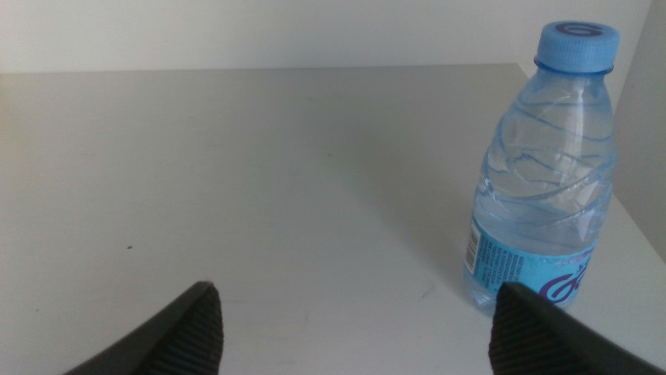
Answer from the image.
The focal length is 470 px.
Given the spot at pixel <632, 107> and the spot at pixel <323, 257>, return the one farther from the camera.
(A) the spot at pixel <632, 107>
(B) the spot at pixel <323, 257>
A
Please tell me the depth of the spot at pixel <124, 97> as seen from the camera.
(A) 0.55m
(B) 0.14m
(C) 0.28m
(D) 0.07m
A
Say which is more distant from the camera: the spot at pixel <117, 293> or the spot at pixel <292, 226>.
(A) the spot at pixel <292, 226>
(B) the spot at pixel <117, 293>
A
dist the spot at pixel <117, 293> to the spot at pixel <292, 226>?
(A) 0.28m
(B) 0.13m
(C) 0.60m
B
